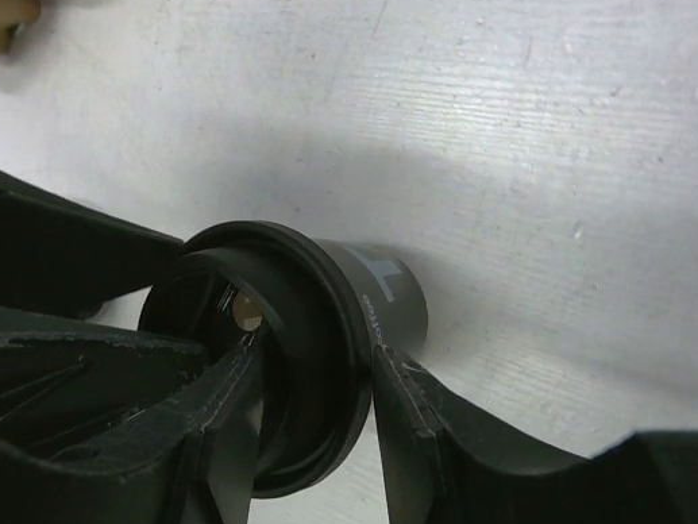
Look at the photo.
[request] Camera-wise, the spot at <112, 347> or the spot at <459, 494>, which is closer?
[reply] spot at <459, 494>
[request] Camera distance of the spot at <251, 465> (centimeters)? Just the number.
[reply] 12.1
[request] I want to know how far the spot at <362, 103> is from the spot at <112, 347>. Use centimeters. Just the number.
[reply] 15.9
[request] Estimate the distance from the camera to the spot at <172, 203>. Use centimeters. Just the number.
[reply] 31.0
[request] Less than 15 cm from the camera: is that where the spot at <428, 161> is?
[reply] No.
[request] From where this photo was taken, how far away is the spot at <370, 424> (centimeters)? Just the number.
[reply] 26.0
